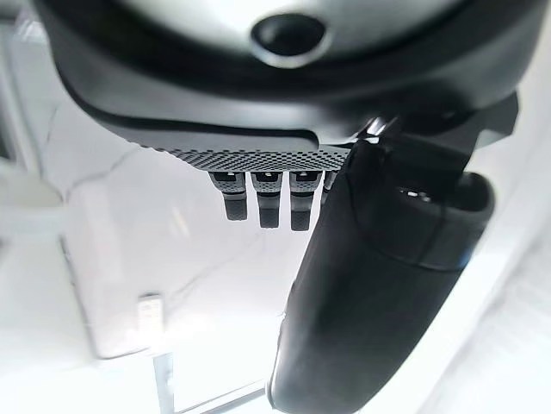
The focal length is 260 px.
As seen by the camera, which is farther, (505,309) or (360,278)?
(505,309)

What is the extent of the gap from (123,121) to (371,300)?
0.077 meters

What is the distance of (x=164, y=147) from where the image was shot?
0.240 ft

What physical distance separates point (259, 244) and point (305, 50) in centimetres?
101.1

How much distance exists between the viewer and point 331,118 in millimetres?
57

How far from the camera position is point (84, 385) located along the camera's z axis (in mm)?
714

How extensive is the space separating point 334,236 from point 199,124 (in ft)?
0.145

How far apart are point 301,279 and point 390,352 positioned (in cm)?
3.2

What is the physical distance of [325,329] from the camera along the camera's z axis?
0.075m

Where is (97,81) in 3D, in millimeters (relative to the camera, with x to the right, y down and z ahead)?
(-41, -29, 55)

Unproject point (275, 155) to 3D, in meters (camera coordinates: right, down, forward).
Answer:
(-0.005, -0.021, 0.088)

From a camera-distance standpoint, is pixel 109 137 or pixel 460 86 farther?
pixel 109 137

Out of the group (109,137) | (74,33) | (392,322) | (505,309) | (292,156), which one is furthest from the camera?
(505,309)

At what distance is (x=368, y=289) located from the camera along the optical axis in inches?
2.67

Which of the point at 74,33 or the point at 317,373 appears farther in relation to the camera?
the point at 317,373

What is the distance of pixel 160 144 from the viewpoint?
72 mm

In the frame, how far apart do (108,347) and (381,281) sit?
1.085 meters

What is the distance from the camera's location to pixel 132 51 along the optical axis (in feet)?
0.166

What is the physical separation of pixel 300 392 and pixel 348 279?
47mm

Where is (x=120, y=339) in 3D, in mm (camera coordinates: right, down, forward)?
(-562, 409, 874)

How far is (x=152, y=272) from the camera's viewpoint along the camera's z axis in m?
0.836

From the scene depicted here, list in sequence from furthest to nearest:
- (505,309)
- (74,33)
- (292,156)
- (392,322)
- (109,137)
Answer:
(505,309) → (109,137) → (292,156) → (392,322) → (74,33)

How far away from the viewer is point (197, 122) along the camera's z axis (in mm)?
62
